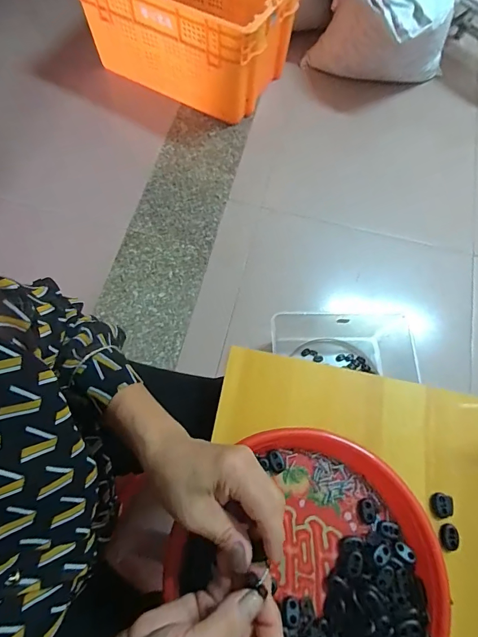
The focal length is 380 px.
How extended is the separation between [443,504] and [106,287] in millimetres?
876

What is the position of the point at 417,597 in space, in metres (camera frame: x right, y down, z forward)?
(0.156, 0.243, 0.348)

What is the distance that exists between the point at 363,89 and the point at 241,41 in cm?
61.3

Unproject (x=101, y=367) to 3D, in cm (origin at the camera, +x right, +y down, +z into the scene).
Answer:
(-12.8, 4.5, 34.9)

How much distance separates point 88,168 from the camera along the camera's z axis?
1.501m

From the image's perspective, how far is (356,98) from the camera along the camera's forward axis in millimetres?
1359

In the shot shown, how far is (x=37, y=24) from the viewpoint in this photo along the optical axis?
1.400 metres

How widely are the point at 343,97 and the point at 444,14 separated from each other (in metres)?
0.373

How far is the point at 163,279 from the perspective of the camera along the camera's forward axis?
3.331 ft

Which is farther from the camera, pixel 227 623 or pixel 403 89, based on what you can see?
pixel 403 89

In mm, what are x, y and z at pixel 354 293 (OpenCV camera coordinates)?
(311, -71, 1029)

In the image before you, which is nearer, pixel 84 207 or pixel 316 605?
pixel 316 605

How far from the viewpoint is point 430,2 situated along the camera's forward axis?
1.063 metres

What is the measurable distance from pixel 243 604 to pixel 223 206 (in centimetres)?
98.8

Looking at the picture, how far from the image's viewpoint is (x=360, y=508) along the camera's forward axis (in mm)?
378

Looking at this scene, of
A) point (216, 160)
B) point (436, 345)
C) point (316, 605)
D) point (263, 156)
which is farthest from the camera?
point (263, 156)

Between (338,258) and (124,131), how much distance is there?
3.267 feet

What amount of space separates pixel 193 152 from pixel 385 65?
719 mm

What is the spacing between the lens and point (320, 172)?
1.480 metres

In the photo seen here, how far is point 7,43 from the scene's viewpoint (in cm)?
145.5

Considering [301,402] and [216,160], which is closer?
[301,402]

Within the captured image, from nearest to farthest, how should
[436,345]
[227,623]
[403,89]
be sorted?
[227,623]
[436,345]
[403,89]

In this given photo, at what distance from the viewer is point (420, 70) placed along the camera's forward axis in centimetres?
125.9
